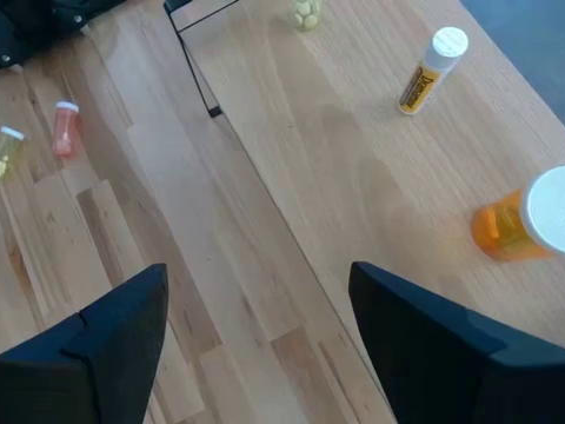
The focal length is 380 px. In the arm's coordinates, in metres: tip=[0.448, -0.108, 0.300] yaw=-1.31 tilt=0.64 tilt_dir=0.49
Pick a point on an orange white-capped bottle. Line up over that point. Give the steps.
Orange white-capped bottle: pixel (533, 222)
Spot straight below the gripper: (286, 305)
Gap right in the picture ≈ 0.126 m
Gap up in the picture ≈ 0.035 m
Picture right, in the arm's axes = (cos(yaw), sin(yaw)) = (cos(-1.31), sin(-1.31)) = (0.258, -0.966)
Picture up, in the arm's axes = (-sin(yaw), cos(yaw)) = (0.966, 0.258)
Move = gap right · picture right + gap up · picture up = 0.126 · (0.258, -0.966) + 0.035 · (0.966, 0.258) = (0.066, -0.113) m
Goal = tip + move = (0.448, -0.108) + (0.066, -0.113) = (0.514, -0.221) m
Distance to move = √(0.066² + (-0.113)²) = 0.131 m
Lined up before moving (within 0.02 m)? 0.131 ≥ 0.02, so no
